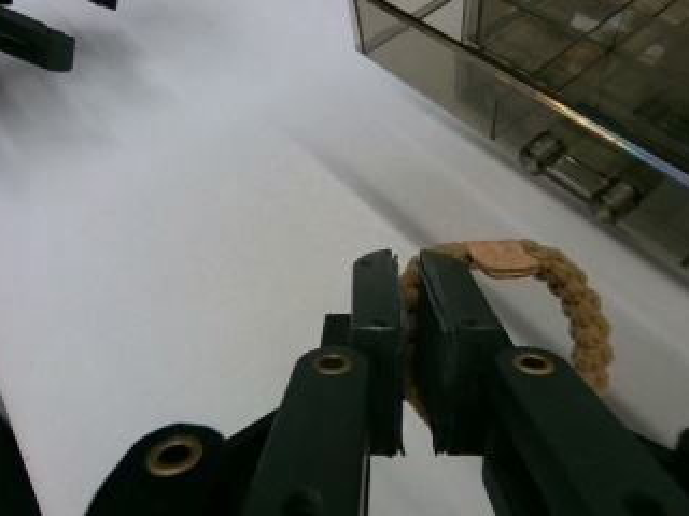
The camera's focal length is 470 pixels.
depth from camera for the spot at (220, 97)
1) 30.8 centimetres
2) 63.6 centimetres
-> 1) 30.8 centimetres
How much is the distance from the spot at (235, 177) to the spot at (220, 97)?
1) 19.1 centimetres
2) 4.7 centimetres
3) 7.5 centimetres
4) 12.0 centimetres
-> 3) 7.5 centimetres
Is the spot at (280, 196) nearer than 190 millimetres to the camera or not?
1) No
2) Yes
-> 1) No
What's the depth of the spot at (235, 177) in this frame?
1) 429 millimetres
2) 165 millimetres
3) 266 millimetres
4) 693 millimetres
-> 3) 266 millimetres
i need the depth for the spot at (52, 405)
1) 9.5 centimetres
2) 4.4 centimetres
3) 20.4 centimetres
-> 3) 20.4 centimetres
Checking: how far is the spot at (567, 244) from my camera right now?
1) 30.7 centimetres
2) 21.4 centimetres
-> 2) 21.4 centimetres
